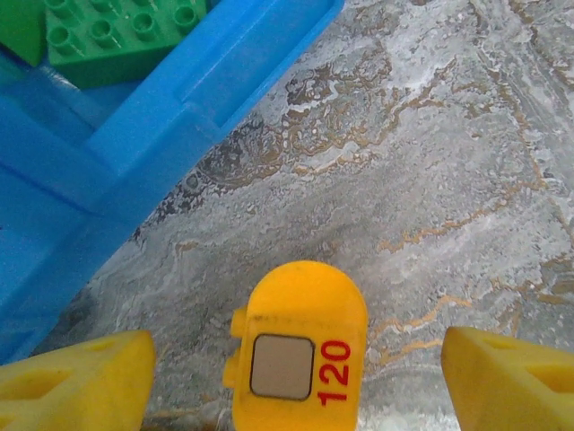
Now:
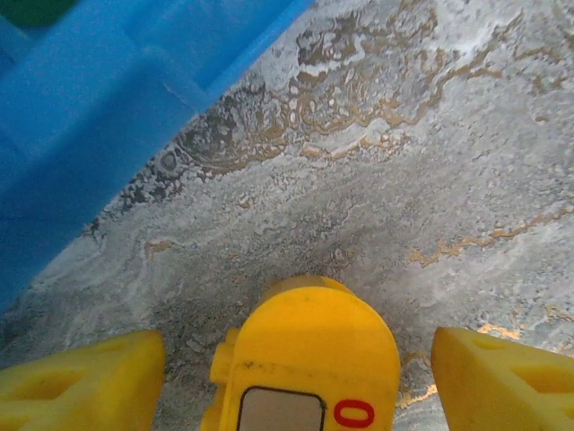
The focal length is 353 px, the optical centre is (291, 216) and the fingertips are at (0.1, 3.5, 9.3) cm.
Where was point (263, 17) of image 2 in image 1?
[261, 73]
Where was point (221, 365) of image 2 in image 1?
[238, 323]
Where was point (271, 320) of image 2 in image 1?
[273, 285]
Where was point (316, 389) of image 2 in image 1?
[307, 333]
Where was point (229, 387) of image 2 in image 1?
[244, 337]
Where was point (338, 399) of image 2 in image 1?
[324, 340]
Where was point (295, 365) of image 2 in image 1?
[291, 316]
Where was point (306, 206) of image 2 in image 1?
[298, 210]
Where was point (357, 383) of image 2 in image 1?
[337, 328]
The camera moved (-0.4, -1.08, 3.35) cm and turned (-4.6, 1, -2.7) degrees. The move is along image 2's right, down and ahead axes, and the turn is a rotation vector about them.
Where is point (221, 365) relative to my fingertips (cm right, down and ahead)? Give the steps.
In image 1: (238, 323)
Lens distortion: small
With the camera's turn undone = (238, 323) rotated by (4.6, -1, 2.7) degrees = (229, 290)
Parallax in y = 290 - 365 = -75 px
Pixels from centre = 290 - 216 = 74 px
Depth = (focal length * move down - pixels from centre * move ahead) / parallax = (353 * (-1.08) - 74 * 3.35) / (-75) = (-381.24 - 247.9) / (-75) = -629.14 / (-75) = 8.4 cm
Right of the camera = (x - centre x) * depth / focal length = (221 - 291) * 8.4 / 353 = -1.7 cm
Down from the camera = (y - centre y) * depth / focal length = (365 - 216) * 8.4 / 353 = 3.5 cm
Offset = (right, down, depth) - fingertips = (-1.7, 3.5, 8.4) - (0.1, 3.5, 9.3) = (-1.8, 0.0, -0.9) cm
If I closed now, would that point be between the fingertips? yes
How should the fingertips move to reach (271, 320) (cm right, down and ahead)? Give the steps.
In image 1: (273, 285)
Lens distortion: small
With the camera's turn undone = (273, 285) rotated by (4.6, -1, 2.7) degrees = (265, 255)
Parallax in y = 255 - 320 = -65 px
Pixels from centre = 255 - 216 = 39 px
Depth = (focal length * move down - pixels from centre * move ahead) / parallax = (353 * (-1.08) - 39 * 3.35) / (-65) = (-381.24 - 130.65) / (-65) = -511.89 / (-65) = 7.9 cm
Right of the camera = (x - centre x) * depth / focal length = (271 - 291) * 7.9 / 353 = -0.4 cm
Down from the camera = (y - centre y) * depth / focal length = (320 - 216) * 7.9 / 353 = 2.3 cm
Offset = (right, down, depth) - fingertips = (-0.4, 2.3, 7.9) - (0.1, 3.5, 9.3) = (-0.5, -1.2, -1.4) cm
If I closed now, would that point be between the fingertips? maybe
